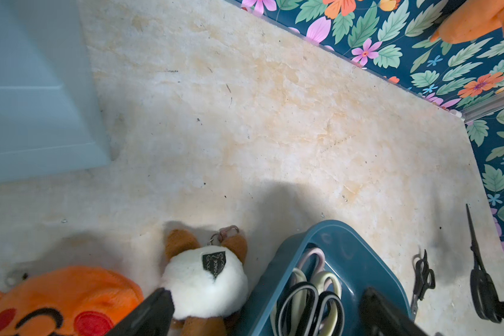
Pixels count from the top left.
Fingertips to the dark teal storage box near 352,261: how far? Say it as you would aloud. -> Seventeen centimetres.
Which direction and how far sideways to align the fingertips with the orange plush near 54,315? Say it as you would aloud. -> Left: twelve centimetres.
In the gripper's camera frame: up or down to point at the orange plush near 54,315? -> Down.
